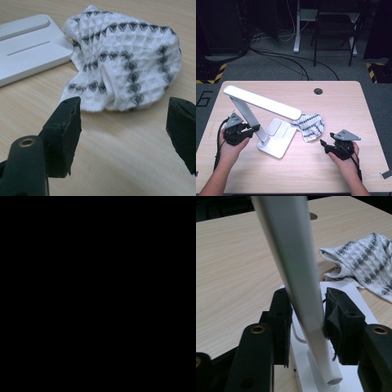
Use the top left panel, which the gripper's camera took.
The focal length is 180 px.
Please check if the cloth at column 127, row 57's width goes beyond 90 mm. (Y/N) Y
